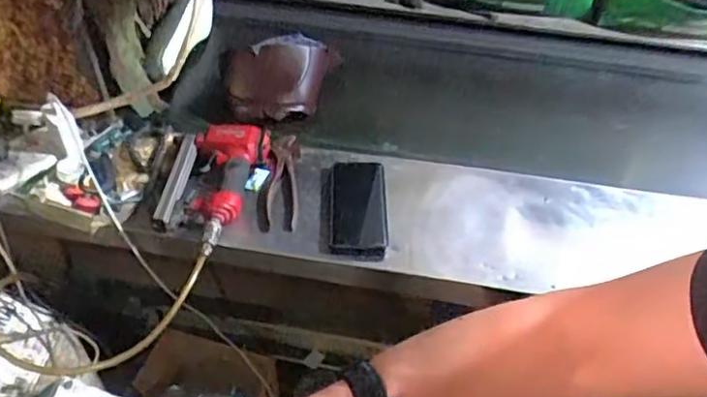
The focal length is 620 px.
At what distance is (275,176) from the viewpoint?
0.91 meters

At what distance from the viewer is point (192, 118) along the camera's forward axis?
1025 mm

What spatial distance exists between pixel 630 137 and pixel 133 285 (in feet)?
3.38

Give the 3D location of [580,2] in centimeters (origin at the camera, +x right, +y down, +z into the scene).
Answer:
(37.9, -32.7, 103.7)

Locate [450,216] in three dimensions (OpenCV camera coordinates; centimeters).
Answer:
(13.3, 2.4, 84.6)

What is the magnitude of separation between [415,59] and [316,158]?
0.28 m

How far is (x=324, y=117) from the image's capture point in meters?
1.00

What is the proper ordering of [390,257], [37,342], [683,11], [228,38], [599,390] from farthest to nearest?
[228,38], [683,11], [37,342], [390,257], [599,390]

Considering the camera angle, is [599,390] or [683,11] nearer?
[599,390]

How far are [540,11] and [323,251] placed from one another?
580mm

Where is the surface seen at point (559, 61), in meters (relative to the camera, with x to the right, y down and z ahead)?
(0.344, -0.229, 1.037)

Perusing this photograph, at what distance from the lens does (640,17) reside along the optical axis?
1020 millimetres

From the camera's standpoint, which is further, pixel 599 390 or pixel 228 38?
pixel 228 38

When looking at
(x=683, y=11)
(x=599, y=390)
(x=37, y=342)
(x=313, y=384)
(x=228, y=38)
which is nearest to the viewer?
(x=599, y=390)

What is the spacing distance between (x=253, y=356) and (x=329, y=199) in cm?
41.4

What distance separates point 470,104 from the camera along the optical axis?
41.58 inches

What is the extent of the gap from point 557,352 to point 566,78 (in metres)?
0.74

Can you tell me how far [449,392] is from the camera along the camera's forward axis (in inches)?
15.97

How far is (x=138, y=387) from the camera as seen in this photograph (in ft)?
3.94

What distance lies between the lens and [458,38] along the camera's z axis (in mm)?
1079

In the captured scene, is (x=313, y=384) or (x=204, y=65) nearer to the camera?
(x=204, y=65)

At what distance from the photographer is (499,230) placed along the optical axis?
82.7 centimetres

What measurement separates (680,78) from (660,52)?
0.05 metres
